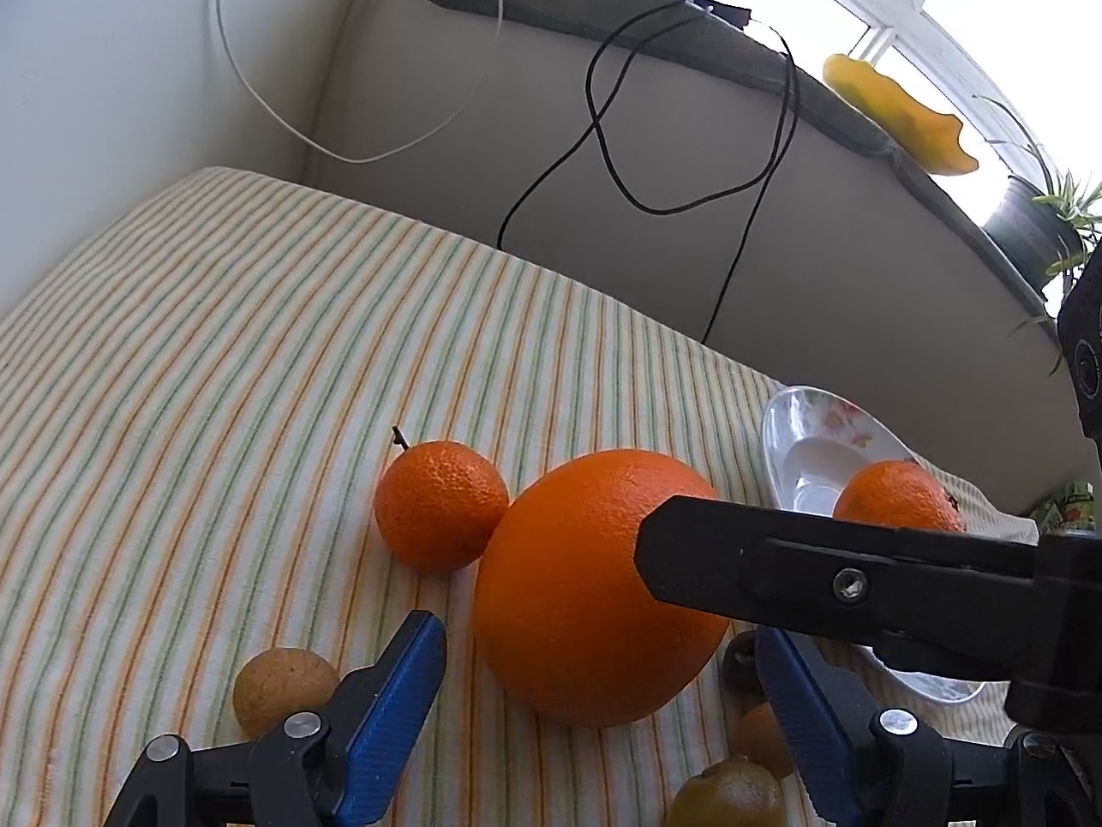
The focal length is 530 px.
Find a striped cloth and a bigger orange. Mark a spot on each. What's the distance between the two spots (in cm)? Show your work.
Striped cloth: at (158, 456), depth ≈ 11.6 cm
Bigger orange: at (572, 634), depth ≈ 10.4 cm
Offset in the image plane ≈ 13.2 cm
Depth offset = 11.6 − 10.4 = 1.2 cm
Total distance = √(offset in the image plane² + depth offset²) = √(13.2² + 1.2²) = 13.3 cm
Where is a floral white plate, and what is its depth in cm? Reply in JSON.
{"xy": [816, 437], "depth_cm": 25.6}
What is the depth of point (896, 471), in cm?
19.7
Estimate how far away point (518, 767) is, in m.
0.118
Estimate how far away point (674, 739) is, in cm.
14.3
